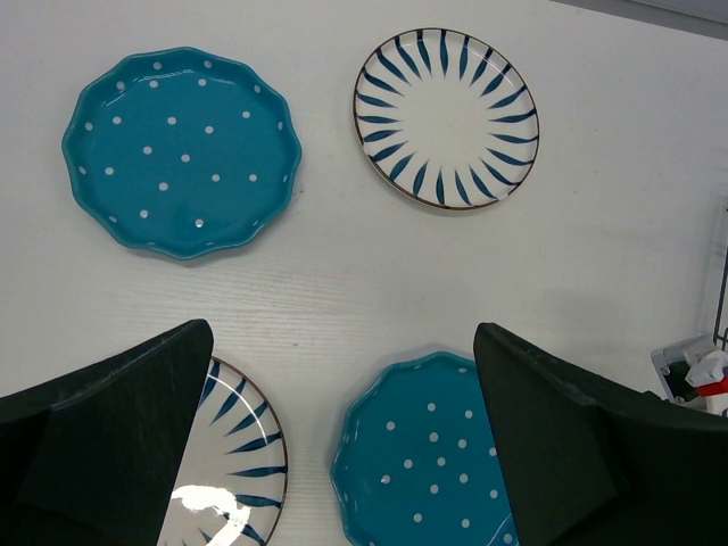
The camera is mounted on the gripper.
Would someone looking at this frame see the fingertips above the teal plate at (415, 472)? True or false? True.
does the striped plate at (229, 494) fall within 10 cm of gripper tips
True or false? False.
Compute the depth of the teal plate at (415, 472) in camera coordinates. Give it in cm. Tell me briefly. 38.9 cm.
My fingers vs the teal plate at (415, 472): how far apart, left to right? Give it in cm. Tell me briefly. Should be 5.5 cm to the right.
